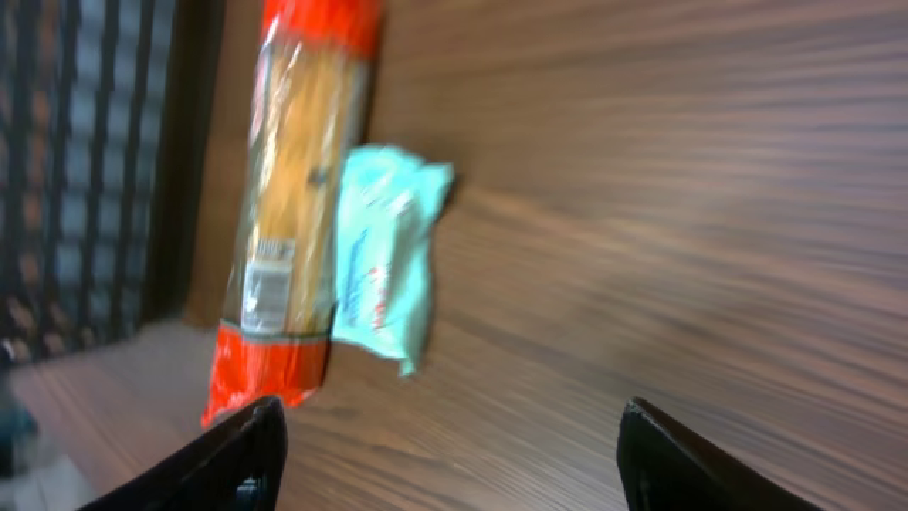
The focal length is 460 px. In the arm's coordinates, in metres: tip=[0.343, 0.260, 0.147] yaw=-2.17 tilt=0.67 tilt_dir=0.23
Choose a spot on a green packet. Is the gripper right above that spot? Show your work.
Green packet: at (395, 186)
Where the gripper would land: (607, 325)
Offset right in the image ~ -0.109 m
Offset up in the image ~ 0.072 m
Image right, in the arm's axes = (cos(yaw), sin(yaw)) = (cos(-2.17), sin(-2.17)) = (-0.564, -0.826)
Image up, in the arm's axes = (-sin(yaw), cos(yaw)) = (0.826, -0.564)
Move = offset right * image right + offset up * image up = -0.109 * (-0.564, -0.826) + 0.072 * (0.826, -0.564) = (0.121, 0.049) m
Goal = tip + move = (0.343, 0.260) + (0.121, 0.049) = (0.464, 0.309) m
Length of the move = sqrt(0.121**2 + 0.049**2) = 0.131 m
Lined up (within 0.02 m)? 0.131 >= 0.02, so no
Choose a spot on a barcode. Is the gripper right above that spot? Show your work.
Barcode: at (266, 286)
Where the gripper would land: (607, 325)
Offset right in the image ~ -0.190 m
Offset up in the image ~ 0.016 m
Image right, in the arm's axes = (cos(yaw), sin(yaw)) = (cos(-2.17), sin(-2.17)) = (-0.564, -0.826)
Image up, in the arm's axes = (-sin(yaw), cos(yaw)) = (0.826, -0.564)
Move = offset right * image right + offset up * image up = -0.190 * (-0.564, -0.826) + 0.016 * (0.826, -0.564) = (0.120, 0.148) m
Goal = tip + move = (0.343, 0.260) + (0.120, 0.148) = (0.463, 0.408) m
Length of the move = sqrt(0.120**2 + 0.148**2) = 0.191 m
Lined up (within 0.02 m)? 0.191 >= 0.02, so no
